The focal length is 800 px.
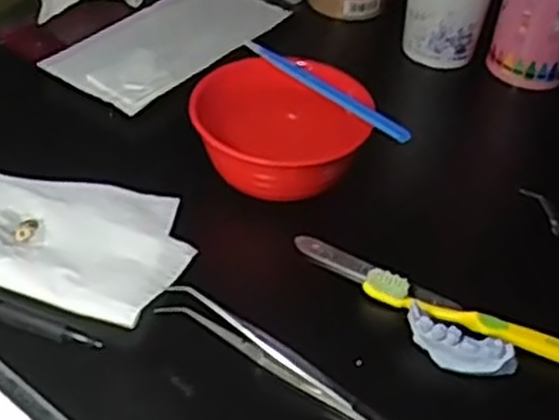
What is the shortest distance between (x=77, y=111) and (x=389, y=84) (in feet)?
0.866

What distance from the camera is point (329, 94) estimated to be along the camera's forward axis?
1.605 feet

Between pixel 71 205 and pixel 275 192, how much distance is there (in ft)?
0.399

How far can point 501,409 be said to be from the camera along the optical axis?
16.38 inches

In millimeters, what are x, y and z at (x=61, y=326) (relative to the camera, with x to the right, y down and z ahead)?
(-109, 58, 407)

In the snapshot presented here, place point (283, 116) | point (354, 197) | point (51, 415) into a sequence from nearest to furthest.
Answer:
point (51, 415) → point (283, 116) → point (354, 197)

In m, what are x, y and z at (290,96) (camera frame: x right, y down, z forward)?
(0.007, -0.073, 0.513)

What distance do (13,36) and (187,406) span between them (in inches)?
14.01

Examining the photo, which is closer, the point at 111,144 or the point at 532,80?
the point at 111,144

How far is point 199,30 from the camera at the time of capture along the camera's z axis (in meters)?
0.614

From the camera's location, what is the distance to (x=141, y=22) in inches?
24.51

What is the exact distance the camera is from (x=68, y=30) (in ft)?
2.067

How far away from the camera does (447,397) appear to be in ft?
1.366

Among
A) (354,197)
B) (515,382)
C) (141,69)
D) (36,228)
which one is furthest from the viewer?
(354,197)

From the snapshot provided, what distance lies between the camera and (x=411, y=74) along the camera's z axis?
26.20 inches

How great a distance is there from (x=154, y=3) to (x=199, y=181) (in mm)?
216

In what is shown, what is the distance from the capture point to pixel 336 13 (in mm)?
679

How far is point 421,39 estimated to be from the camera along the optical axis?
62.0 centimetres

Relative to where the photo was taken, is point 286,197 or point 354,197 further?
point 354,197

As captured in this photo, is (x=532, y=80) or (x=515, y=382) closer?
(x=515, y=382)

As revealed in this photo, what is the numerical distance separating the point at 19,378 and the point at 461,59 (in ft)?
1.346

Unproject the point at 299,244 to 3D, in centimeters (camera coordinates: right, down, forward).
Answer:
(1.2, 2.0, 46.9)

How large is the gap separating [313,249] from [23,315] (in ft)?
0.529
